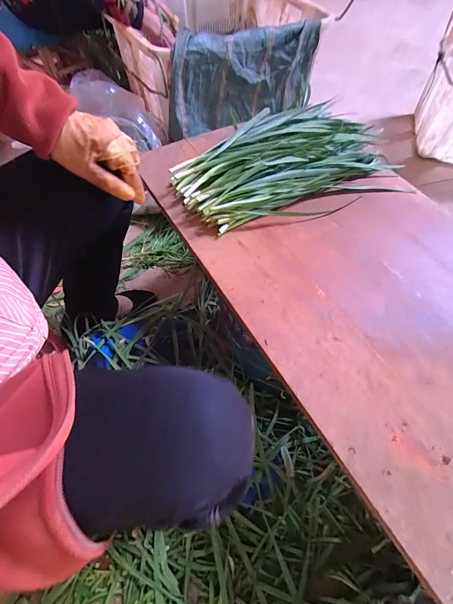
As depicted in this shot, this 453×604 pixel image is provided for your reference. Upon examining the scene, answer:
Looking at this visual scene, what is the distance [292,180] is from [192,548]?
25.52 inches

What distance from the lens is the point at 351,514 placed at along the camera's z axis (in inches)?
21.07

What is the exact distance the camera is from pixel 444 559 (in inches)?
10.45

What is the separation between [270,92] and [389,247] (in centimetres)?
83.9

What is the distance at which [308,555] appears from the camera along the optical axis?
0.50m

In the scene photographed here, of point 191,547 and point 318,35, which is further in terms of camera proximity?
point 318,35

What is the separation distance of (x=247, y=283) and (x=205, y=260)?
0.07m

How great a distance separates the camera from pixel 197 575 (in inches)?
19.92

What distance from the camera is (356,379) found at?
341mm

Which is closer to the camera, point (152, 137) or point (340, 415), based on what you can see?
point (340, 415)

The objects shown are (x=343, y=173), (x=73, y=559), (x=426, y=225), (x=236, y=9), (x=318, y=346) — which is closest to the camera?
(x=73, y=559)

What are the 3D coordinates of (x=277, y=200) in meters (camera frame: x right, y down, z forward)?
(0.080, -0.159, 0.463)

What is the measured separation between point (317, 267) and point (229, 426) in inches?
10.20

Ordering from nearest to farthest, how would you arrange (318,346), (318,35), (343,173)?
(318,346), (343,173), (318,35)

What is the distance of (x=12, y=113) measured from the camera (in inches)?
12.08

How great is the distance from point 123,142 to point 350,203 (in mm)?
365

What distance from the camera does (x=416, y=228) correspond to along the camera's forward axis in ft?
1.51

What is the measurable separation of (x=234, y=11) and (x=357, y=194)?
3.389ft

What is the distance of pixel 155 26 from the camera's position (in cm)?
84.2

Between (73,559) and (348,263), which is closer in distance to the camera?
(73,559)

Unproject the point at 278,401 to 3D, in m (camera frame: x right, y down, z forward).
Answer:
(0.103, 0.195, 0.585)

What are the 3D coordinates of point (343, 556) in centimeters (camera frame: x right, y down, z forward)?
(20.2, 43.8, 51.2)

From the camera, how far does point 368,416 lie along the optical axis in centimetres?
32.3
